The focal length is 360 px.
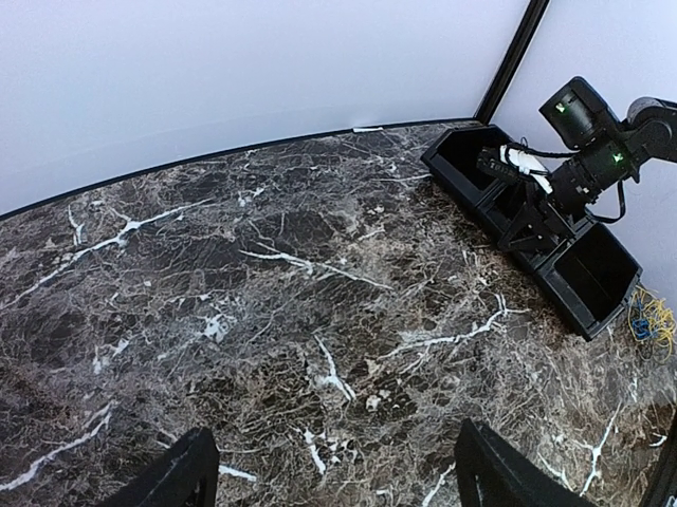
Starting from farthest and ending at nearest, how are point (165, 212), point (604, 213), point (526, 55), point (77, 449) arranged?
point (526, 55)
point (604, 213)
point (165, 212)
point (77, 449)

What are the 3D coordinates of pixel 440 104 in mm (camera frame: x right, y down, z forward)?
(239, -325, 711)

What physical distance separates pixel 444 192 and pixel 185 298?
401mm

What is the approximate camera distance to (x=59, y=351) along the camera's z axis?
0.864 feet

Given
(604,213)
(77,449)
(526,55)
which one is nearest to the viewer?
(77,449)

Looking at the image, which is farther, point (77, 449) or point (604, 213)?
point (604, 213)

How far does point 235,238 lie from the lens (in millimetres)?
393

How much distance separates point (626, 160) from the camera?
299 mm

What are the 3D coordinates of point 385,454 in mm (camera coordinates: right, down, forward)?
(48, 172, 278)

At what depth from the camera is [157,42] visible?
0.338 meters

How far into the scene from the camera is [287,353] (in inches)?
12.65

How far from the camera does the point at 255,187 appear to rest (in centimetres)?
45.0

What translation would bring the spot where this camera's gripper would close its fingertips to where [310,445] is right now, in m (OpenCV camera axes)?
(-0.018, 0.103, 0.180)

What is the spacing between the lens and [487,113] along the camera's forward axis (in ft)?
2.612

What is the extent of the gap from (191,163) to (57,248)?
21.1 cm

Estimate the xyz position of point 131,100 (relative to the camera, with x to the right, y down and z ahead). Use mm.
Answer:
(-243, -190, 374)

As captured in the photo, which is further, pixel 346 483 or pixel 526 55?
pixel 526 55

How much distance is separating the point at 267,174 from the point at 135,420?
339 mm

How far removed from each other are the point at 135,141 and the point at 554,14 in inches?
33.47

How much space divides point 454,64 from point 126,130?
0.608 m

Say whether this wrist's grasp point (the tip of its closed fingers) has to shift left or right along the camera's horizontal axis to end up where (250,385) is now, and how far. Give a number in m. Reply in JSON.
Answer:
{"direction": "left", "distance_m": 0.071}

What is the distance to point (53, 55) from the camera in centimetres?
27.1

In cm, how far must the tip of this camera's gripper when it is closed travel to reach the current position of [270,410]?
21.3

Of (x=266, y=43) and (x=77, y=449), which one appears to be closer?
(x=77, y=449)

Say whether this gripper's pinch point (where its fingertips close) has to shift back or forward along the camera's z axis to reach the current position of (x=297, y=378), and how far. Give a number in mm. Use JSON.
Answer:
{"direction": "forward", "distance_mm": 216}

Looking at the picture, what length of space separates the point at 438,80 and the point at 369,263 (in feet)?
1.517

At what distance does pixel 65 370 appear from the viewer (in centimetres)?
25.5
